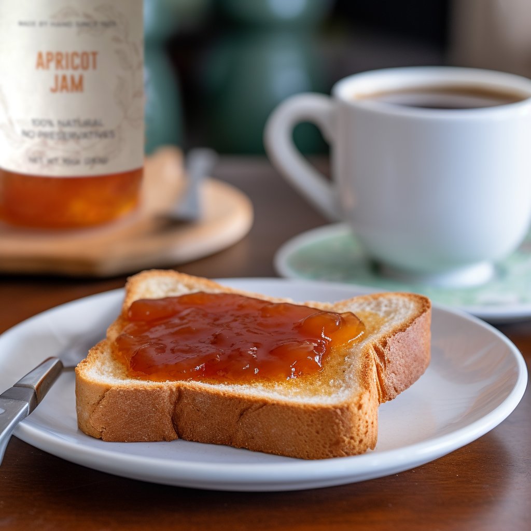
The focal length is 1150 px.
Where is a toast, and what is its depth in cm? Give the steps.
Position in the image: (259, 402)
Opposite edges: (78, 400), (428, 362)
Span in pixels = √((428 - 78)² + (400 - 362)²) = 352 px
Physical span ≈ 11.5 cm
Distance = focal length × physical span / span in pixels = 1150 × 11.5 / 352 = 37.6 cm
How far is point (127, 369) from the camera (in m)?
0.392
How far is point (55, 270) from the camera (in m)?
0.530
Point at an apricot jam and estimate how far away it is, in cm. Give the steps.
Position in the image: (228, 338)
Opposite edges: (116, 340), (362, 332)
Span in pixels = √((362 - 116)² + (340 - 332)²) = 246 px
Physical span ≈ 8.5 cm
Distance = focal length × physical span / span in pixels = 1150 × 8.5 / 246 = 39.7 cm
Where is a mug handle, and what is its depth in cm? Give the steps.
Position in the image: (293, 156)
Opposite edges: (291, 96), (331, 220)
Span in pixels = √((331 - 291)² + (220 - 96)²) = 130 px
Physical span ≈ 6.4 cm
Distance = focal length × physical span / span in pixels = 1150 × 6.4 / 130 = 56.6 cm
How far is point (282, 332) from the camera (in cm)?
39.7
